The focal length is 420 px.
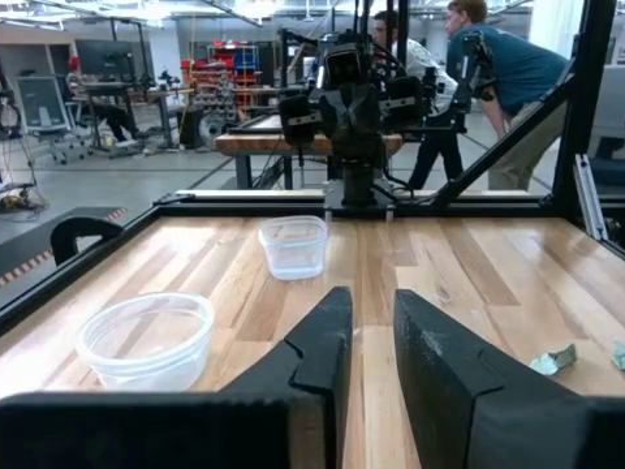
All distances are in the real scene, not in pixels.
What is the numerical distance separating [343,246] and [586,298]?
1.068 feet

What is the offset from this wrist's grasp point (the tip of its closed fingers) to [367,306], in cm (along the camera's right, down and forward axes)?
(4.6, 6.1, 36.4)

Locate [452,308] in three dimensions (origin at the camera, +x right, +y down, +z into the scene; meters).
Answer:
(0.156, 0.082, 0.460)

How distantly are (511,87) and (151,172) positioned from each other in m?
3.480

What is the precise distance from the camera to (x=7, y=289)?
2.298 metres

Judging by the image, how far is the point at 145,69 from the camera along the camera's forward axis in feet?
15.045

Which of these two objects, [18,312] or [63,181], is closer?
[18,312]

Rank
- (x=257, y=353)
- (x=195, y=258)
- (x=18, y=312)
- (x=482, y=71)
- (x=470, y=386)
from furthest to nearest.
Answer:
(x=482, y=71), (x=195, y=258), (x=18, y=312), (x=257, y=353), (x=470, y=386)

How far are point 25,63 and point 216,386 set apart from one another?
522.3 cm

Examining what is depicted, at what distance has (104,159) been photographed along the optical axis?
489.6 centimetres

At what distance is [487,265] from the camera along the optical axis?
554 mm

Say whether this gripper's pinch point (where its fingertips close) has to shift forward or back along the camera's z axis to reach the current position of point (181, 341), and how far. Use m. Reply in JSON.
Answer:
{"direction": "forward", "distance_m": 0.315}

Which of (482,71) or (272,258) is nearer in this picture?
(272,258)

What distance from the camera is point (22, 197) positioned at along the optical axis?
349.7cm

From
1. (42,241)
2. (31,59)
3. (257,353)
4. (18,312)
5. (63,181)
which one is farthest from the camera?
(31,59)

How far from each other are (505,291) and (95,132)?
16.469 feet

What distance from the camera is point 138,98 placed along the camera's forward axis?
15.255 ft

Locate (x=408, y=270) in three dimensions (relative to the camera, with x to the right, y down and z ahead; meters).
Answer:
(0.127, 0.047, 0.552)

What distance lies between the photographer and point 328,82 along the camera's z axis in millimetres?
571

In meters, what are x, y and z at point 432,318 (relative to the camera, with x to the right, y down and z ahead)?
(0.025, 0.017, 0.085)

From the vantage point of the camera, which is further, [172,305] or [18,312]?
[18,312]

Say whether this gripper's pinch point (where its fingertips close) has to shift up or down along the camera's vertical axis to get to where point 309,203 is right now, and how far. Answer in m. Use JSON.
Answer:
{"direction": "up", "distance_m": 0.077}

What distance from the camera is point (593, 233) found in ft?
2.026

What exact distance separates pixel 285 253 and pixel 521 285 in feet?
0.962

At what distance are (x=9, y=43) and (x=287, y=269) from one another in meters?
5.063

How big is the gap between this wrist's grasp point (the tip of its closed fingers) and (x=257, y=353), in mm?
317

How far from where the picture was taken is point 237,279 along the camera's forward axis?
550 mm
